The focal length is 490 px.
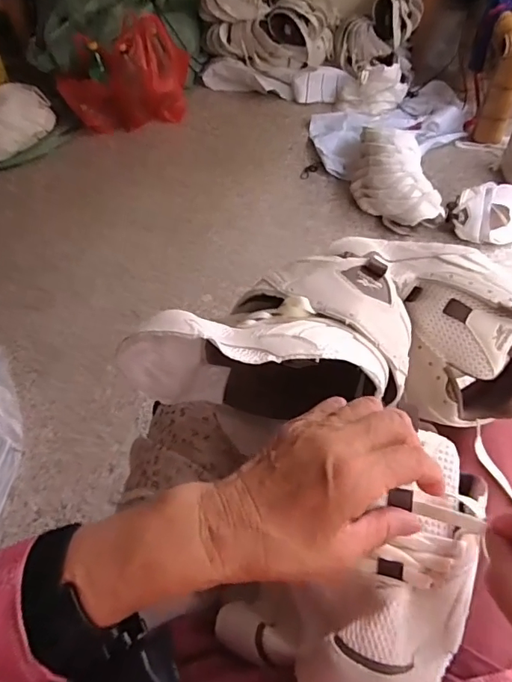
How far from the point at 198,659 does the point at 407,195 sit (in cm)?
109.9

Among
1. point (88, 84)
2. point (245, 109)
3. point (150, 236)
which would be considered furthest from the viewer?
point (245, 109)

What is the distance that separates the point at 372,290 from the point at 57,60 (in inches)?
61.18

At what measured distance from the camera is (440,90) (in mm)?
1706

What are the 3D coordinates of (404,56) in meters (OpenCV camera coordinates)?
(0.522, -1.000, 1.686)

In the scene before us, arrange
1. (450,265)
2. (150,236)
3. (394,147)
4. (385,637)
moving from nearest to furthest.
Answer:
(385,637) → (450,265) → (394,147) → (150,236)

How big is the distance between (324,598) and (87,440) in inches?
28.06

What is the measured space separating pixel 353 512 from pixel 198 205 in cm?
132.3

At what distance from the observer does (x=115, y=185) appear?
58.92 inches

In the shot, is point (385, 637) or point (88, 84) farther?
point (88, 84)

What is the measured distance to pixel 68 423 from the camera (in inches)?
37.82

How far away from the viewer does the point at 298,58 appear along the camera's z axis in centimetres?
172.6

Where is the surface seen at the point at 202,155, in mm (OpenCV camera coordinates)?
(-171, -600, 1564)

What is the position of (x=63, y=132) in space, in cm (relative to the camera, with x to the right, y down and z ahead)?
(-60.9, -66.0, 153.9)

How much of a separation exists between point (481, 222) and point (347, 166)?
1.450 ft

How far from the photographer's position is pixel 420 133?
147.3 cm

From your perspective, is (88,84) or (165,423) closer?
(165,423)

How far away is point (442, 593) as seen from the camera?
30.2 centimetres

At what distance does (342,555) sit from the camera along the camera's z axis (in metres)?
0.256

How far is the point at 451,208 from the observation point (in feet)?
3.963

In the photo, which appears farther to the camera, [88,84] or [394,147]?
[88,84]

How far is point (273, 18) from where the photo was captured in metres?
1.718

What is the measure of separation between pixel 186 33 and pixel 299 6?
0.406 metres
